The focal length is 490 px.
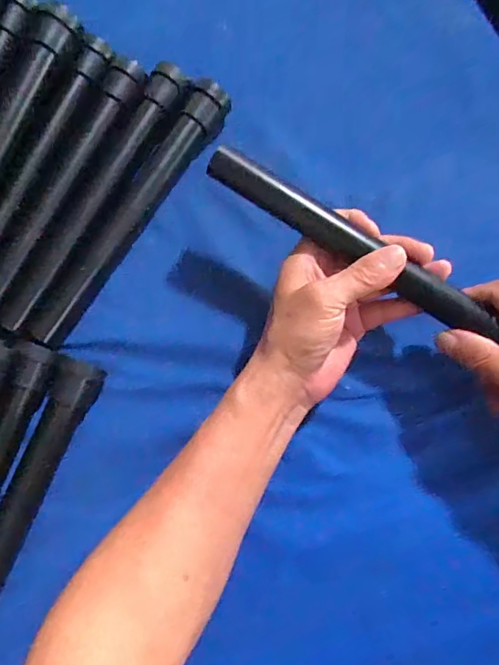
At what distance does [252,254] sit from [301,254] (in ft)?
0.247

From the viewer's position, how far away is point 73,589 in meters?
0.296

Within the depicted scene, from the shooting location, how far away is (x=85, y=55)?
400 mm

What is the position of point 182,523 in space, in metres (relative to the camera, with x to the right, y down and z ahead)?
(-0.042, 0.119, 0.302)

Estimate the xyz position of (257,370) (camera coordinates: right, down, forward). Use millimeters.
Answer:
(5, 25, 324)

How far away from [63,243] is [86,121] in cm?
10.4

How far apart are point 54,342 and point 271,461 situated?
0.185 m

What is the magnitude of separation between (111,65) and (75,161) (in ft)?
0.285

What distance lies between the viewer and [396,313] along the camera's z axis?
13.60 inches

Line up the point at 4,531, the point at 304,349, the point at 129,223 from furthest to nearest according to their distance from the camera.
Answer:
the point at 129,223, the point at 4,531, the point at 304,349

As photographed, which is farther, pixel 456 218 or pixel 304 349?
pixel 456 218

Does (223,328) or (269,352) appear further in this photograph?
(223,328)

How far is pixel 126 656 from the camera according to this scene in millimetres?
277

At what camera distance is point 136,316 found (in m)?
0.391

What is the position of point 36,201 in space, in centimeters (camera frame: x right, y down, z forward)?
(-16.9, -10.4, 38.4)

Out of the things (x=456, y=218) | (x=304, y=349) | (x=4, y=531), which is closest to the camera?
(x=304, y=349)

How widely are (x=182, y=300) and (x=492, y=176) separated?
1.200 feet

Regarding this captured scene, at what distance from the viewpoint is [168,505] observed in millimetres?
304

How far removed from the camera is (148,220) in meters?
0.400

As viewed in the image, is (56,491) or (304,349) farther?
(56,491)

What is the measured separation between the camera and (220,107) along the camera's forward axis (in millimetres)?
395

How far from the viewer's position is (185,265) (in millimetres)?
403

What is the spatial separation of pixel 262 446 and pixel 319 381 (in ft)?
0.193
